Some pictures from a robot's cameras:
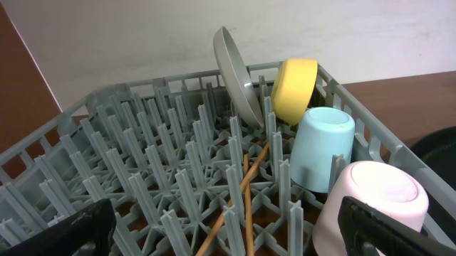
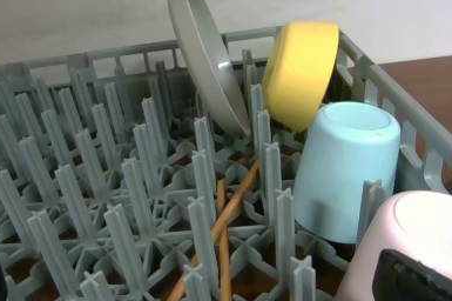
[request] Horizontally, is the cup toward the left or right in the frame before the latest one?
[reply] right
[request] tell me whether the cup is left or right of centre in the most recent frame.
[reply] right
